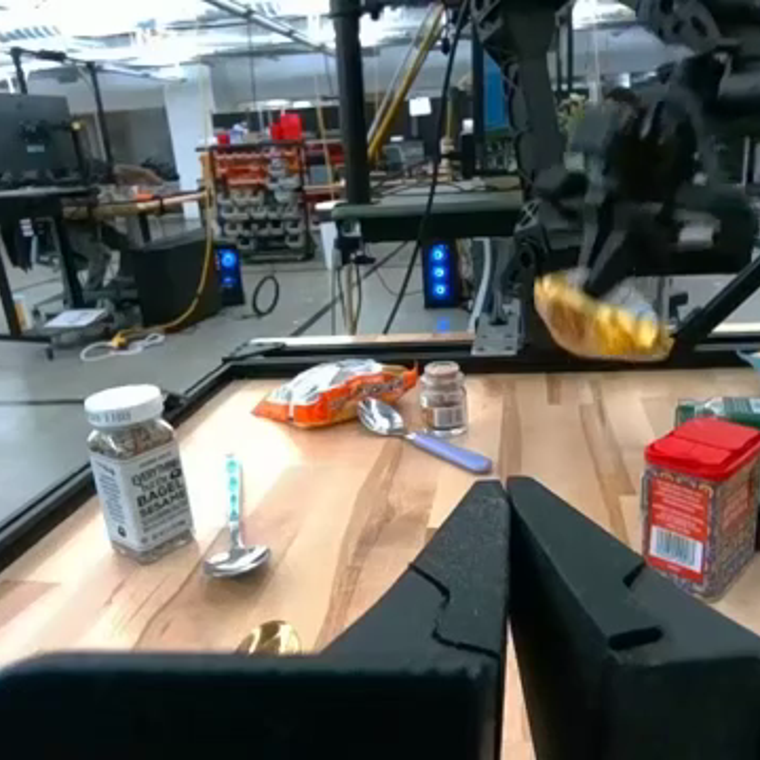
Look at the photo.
Question: Forward gap along the gripper's axis between gripper tips and the lid at (x=125, y=404)?
Answer: 30 cm.

Question: Which would be closer to the fingertips, the small spice jar at (x=134, y=450) or the light-blue handle at (x=463, y=457)?
Answer: The small spice jar.

Question: How should I move, left or right, to get my gripper in line with the lid at (x=125, y=404)?
Answer: Left.

